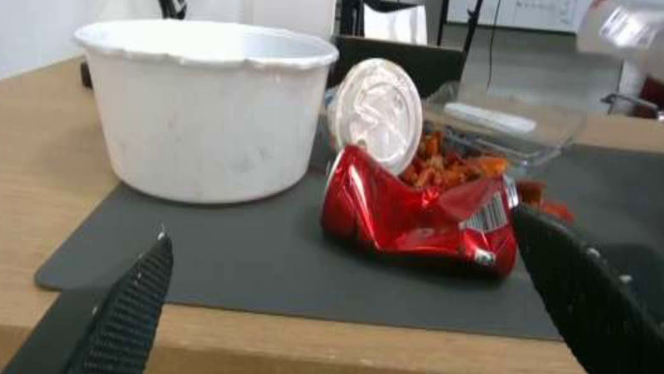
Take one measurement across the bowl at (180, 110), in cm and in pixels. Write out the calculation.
Real span ~ 17.8 cm
Endpoints: (98, 107), (317, 117)
Span in pixels = sqrt((317 - 98)**2 + (117 - 107)**2) = 219 px
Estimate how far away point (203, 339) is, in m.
0.211
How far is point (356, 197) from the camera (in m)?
0.281
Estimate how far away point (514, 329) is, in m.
0.235
